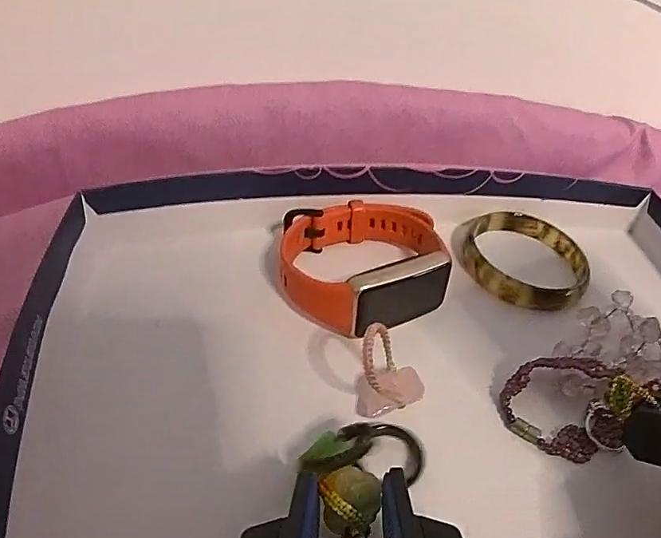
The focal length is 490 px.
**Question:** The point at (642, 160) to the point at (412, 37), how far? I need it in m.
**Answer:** Approximately 0.187 m.

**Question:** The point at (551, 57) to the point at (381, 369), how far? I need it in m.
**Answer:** Approximately 0.245 m.

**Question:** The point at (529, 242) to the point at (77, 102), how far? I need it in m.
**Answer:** Approximately 0.263 m.

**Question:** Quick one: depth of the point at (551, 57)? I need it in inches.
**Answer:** Approximately 10.9 in.

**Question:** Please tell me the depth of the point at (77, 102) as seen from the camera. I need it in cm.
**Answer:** Approximately 25.3 cm.

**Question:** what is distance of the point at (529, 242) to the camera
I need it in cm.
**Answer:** Approximately 23.2 cm.

